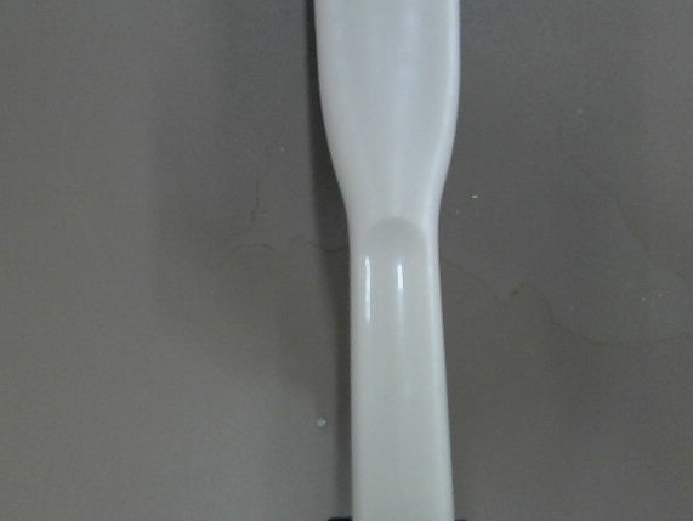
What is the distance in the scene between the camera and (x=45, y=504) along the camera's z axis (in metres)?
0.216

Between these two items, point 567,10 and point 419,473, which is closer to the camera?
point 419,473

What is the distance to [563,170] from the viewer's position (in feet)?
0.661

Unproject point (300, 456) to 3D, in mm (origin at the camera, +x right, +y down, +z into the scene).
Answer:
(-17, 73, 211)

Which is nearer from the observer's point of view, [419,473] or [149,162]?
[419,473]

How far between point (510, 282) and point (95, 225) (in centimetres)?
15.4

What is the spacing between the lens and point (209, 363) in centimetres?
21.0

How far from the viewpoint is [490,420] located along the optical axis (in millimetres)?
208

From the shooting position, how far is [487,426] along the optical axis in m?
0.208

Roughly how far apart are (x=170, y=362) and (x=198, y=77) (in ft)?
0.347

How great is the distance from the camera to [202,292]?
0.685 feet

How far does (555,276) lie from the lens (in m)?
0.204

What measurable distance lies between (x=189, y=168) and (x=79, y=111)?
46mm

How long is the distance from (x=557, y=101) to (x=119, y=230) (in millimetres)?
167

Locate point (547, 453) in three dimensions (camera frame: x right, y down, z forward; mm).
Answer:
(74, 71, 208)

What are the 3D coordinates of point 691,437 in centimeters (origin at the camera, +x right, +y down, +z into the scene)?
(12.7, 6.5, 20.6)

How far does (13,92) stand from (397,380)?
6.95 inches

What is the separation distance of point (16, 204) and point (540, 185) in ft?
0.634

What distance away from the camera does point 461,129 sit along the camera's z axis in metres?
0.202

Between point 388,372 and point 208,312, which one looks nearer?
point 388,372

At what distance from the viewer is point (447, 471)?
142 millimetres
